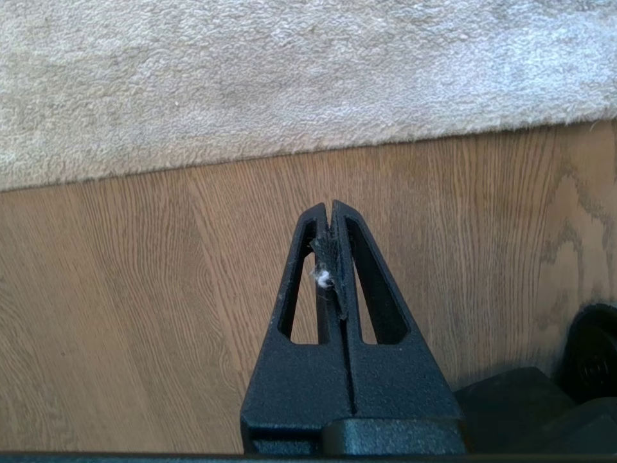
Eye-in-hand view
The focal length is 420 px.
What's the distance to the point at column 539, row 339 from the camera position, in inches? ~20.5 in
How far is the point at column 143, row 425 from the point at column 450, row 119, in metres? ~0.576 m
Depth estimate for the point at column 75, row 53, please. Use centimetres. ~38.8 cm
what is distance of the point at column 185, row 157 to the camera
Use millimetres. ~426 mm
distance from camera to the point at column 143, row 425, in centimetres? ~59.1 cm
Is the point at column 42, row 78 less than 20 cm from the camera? no
